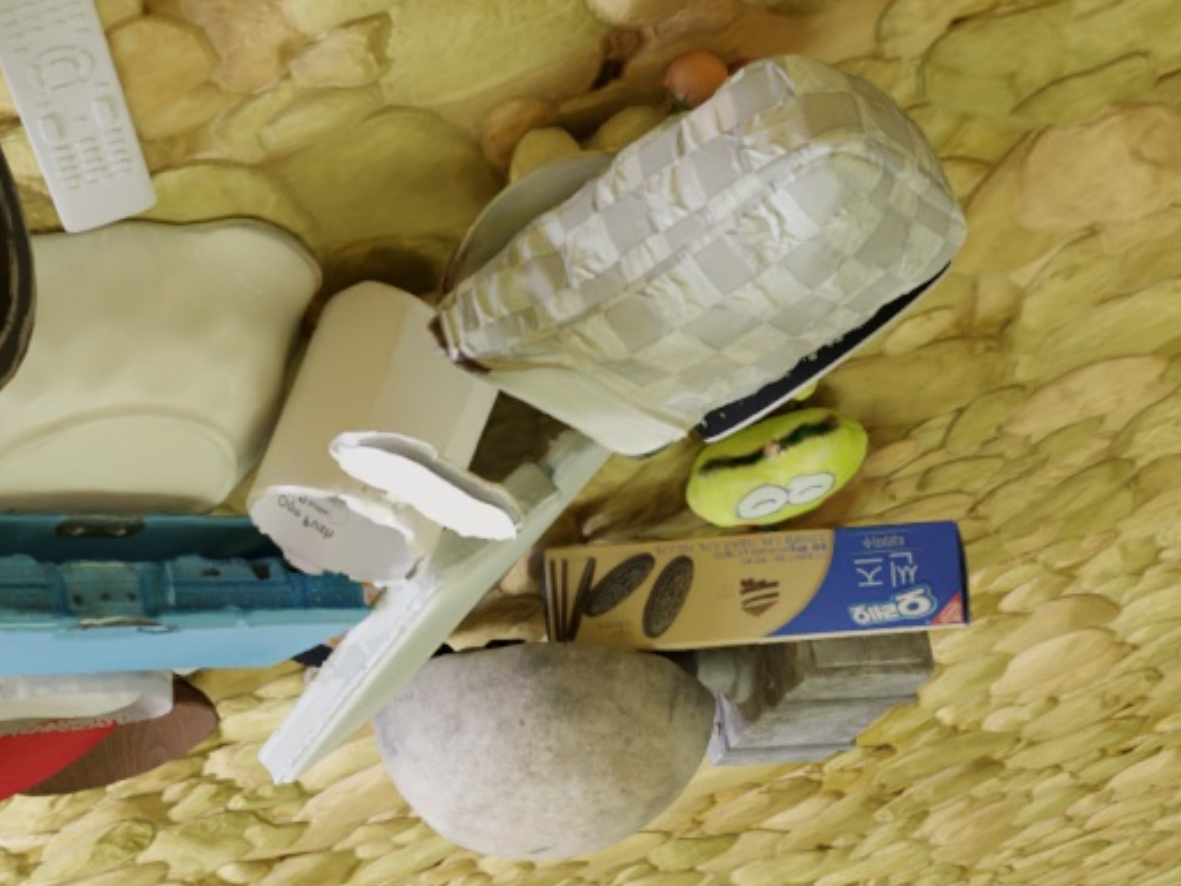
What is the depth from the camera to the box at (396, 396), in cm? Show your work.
Opposite edges: (377, 282), (377, 588)
Real span across the line of sight: about 11.4 cm
Span in the image = 588 - 282 = 306 px
Focal length: about 2110 px
Depth = focal length * real span / span in the image = 2110 * 11.4 / 306 = 78.6 cm
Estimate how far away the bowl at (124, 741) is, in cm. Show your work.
Opposite edges: (35, 795), (188, 680)
Real span across the line of sight: about 9.8 cm
Span in the image = sqrt((188 - 35)^2 + (795 - 680)^2) = 191 px
Depth = focal length * real span / span in the image = 2110 * 9.8 / 191 = 108.3 cm
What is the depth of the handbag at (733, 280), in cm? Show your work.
Opposite edges: (525, 403), (914, 123)
Real span across the line of sight: about 17.1 cm
Span in the image = sqrt((914 - 525)^2 + (403 - 123)^2) = 479 px
Depth = focal length * real span / span in the image = 2110 * 17.1 / 479 = 75.3 cm
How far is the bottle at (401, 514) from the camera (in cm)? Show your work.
Opposite edges: (331, 444), (331, 662)
Real span across the line of sight: about 9.7 cm
Span in the image = 662 - 444 = 218 px
Depth = focal length * real span / span in the image = 2110 * 9.7 / 218 = 93.9 cm
